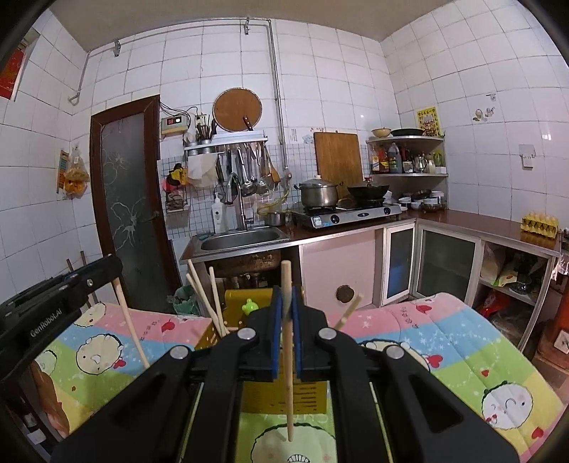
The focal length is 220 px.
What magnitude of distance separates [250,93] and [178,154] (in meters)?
0.709

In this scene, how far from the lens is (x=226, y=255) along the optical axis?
3.372ft

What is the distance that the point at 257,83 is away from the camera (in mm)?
1431

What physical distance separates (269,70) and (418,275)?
2.001 m

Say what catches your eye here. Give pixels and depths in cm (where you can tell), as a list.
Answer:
- green-topped utensil (250, 305)
- upright chopstick (289, 392)
- colourful cartoon cloth (445, 342): 28.0 cm

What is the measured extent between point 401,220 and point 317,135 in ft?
3.053

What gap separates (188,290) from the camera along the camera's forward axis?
57.72 inches

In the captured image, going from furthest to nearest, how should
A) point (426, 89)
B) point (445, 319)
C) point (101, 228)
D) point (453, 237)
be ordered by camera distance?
point (426, 89) > point (101, 228) > point (453, 237) > point (445, 319)

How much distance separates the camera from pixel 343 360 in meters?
0.063

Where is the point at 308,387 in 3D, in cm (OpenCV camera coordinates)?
(2.7, 18.3, 21.4)

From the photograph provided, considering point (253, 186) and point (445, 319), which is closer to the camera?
point (445, 319)

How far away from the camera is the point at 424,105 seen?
4.946ft

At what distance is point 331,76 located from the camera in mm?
1592

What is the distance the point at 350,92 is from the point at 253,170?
1.208 m

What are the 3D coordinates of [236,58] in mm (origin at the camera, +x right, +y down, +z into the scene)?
(-397, -1427, 1331)

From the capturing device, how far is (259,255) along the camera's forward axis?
1.165 meters

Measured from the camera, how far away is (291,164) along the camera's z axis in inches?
64.23

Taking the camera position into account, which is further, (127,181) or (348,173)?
(348,173)
